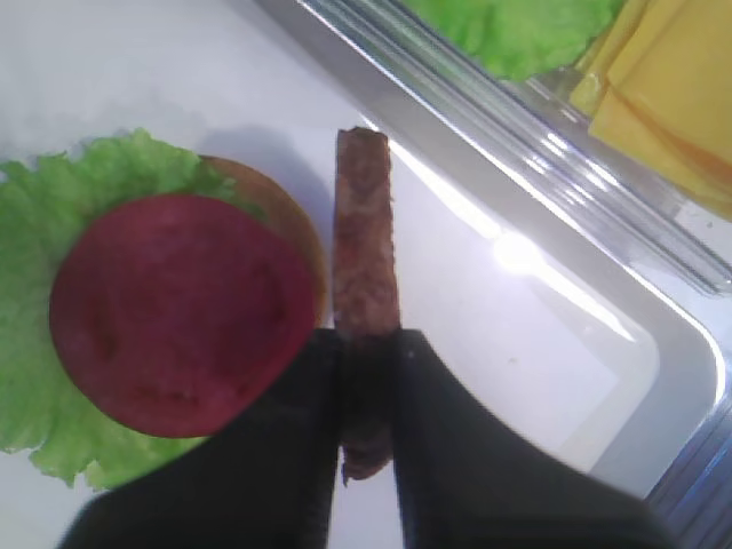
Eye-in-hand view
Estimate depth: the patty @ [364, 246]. 0.126 metres
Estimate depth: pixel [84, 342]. 0.184 metres
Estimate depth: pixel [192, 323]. 0.189 metres
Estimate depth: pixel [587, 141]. 0.202 metres
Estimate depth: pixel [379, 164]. 0.136 metres
